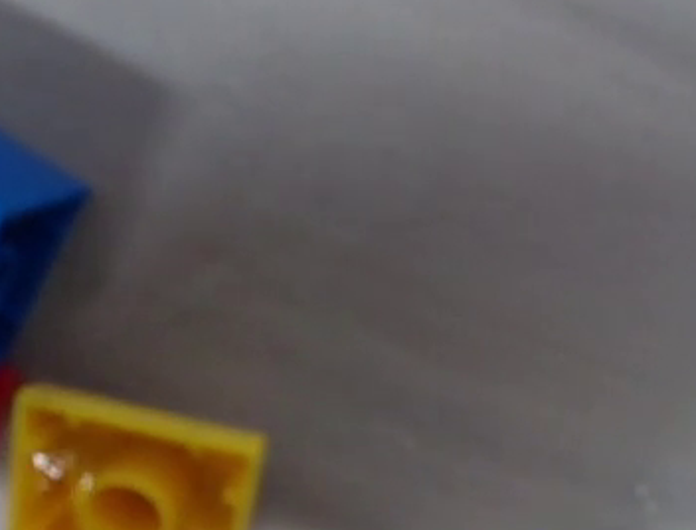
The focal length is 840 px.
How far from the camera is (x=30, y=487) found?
3.99 inches

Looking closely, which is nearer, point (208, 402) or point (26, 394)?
point (26, 394)

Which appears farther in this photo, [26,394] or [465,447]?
[465,447]

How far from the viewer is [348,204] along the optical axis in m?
0.113

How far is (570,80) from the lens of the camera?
0.109 m

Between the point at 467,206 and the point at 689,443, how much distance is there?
0.053 meters

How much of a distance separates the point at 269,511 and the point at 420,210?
5.1cm

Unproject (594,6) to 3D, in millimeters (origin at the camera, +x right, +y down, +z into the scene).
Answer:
(35, -34, 107)

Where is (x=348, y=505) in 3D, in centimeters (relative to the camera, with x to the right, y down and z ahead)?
(0.1, 3.6, 12.2)

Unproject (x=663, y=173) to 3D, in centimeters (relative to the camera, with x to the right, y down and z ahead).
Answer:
(4.6, -1.2, 11.1)

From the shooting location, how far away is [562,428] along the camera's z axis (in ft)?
0.389

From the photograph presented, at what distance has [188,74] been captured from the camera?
4.34 inches

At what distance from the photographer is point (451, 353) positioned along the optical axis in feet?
0.383

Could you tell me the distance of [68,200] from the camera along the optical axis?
0.343 ft

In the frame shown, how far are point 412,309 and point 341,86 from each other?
0.032m

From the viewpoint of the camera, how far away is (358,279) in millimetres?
115

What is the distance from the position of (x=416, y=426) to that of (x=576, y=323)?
2.7 cm

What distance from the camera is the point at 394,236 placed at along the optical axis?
0.114 m

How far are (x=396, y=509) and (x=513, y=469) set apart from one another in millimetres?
18
